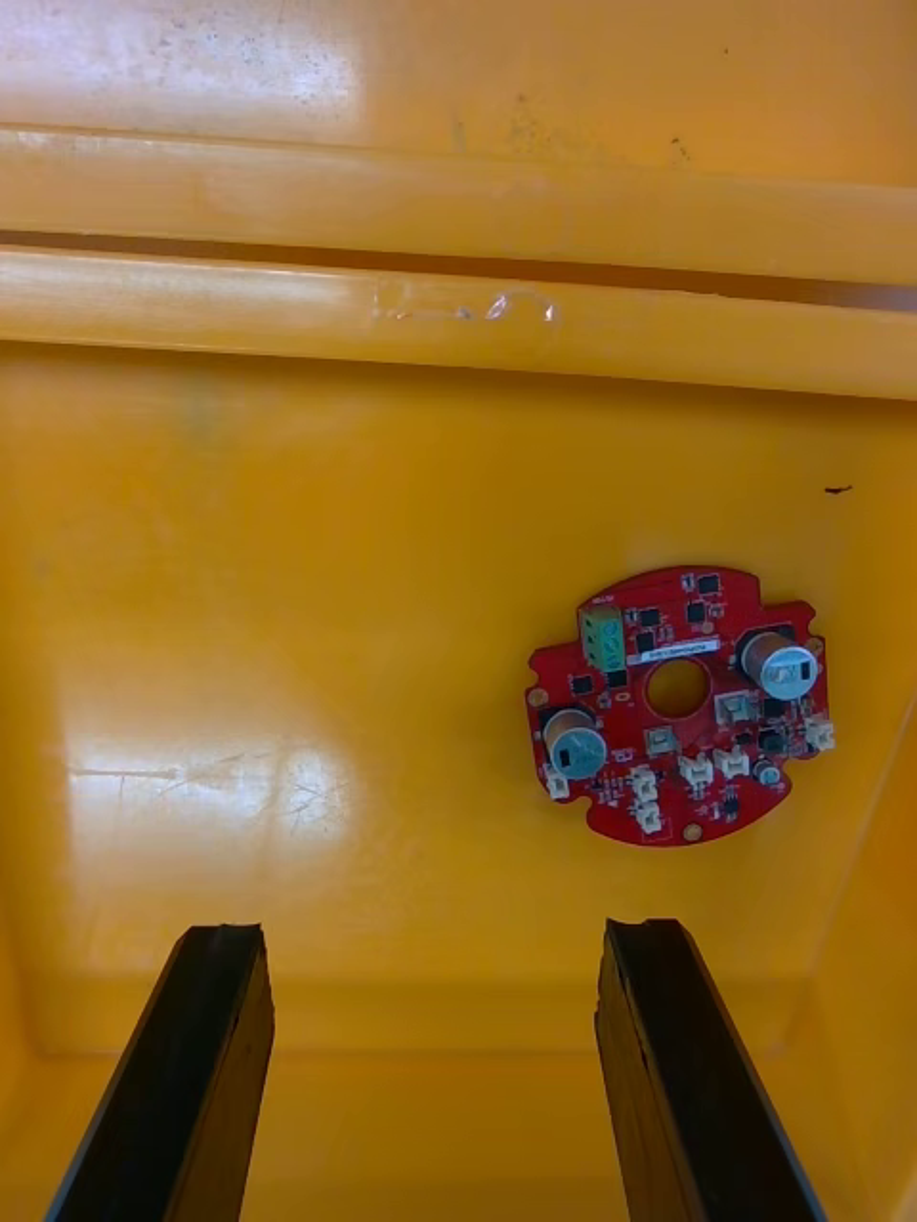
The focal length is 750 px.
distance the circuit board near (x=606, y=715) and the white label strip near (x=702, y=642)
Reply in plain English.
Around 3.5 centimetres.
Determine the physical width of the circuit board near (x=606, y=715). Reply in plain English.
I'd estimate 9.2 centimetres.
